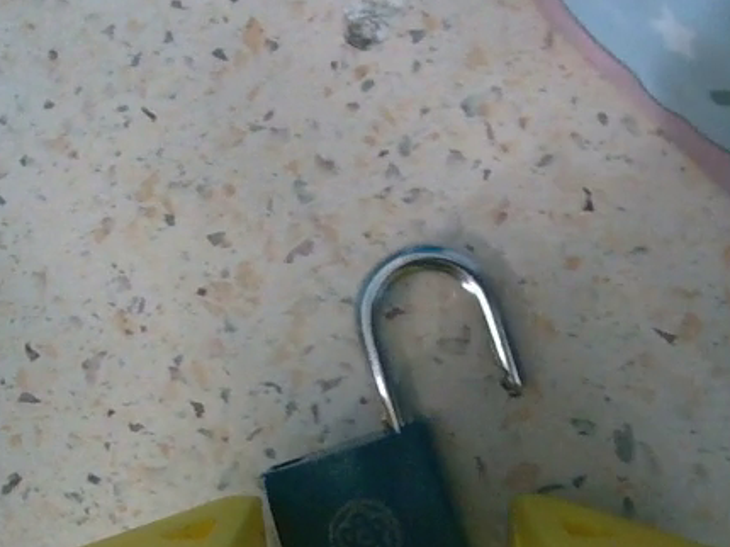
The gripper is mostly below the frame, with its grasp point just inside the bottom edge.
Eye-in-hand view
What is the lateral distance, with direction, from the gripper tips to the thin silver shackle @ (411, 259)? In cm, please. right 0.4 cm
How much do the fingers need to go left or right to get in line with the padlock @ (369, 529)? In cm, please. left 0.2 cm
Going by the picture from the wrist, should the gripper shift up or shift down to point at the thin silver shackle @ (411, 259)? up
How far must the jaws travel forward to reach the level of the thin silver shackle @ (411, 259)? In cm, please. around 2.1 cm
